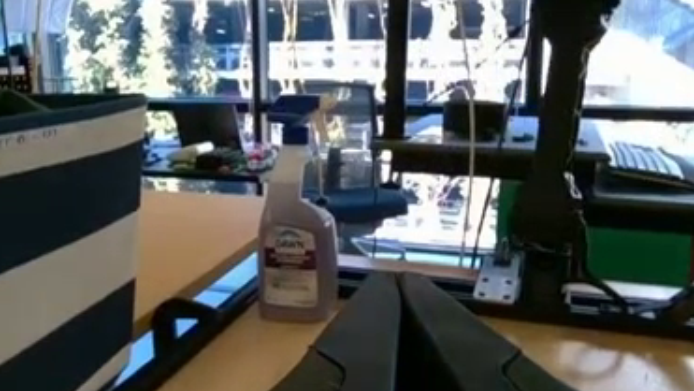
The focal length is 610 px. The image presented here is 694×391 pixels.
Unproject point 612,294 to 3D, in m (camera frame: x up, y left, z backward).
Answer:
(-0.122, -0.326, -0.757)

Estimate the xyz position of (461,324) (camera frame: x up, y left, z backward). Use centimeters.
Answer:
(-1.7, -1.5, -8.2)

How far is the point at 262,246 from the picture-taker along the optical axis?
737 millimetres

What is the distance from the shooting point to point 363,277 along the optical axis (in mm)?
856

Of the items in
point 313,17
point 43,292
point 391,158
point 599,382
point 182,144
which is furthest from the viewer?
point 313,17

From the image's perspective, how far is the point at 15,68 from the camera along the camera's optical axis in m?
2.28

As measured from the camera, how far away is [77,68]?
3.64m

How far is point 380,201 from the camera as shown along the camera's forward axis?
10.451ft

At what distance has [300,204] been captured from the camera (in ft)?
2.40

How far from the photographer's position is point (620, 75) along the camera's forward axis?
3.18m

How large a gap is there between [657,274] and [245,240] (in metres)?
0.78

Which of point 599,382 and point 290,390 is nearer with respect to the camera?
point 290,390

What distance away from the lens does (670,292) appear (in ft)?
2.67

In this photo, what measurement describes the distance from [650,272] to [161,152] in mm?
1888

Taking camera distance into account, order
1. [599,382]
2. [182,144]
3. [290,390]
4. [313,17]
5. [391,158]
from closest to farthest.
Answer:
1. [290,390]
2. [599,382]
3. [391,158]
4. [182,144]
5. [313,17]

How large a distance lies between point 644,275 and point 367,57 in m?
2.43

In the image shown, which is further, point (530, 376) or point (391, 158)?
point (391, 158)

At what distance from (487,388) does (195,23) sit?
3.72 metres

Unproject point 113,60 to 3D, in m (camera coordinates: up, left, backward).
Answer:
(0.818, 1.422, -3.616)

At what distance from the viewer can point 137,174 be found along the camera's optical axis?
53.1cm

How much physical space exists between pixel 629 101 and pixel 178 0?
256.3cm

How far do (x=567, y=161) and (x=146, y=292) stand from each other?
543 millimetres

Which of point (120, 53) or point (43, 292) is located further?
point (120, 53)
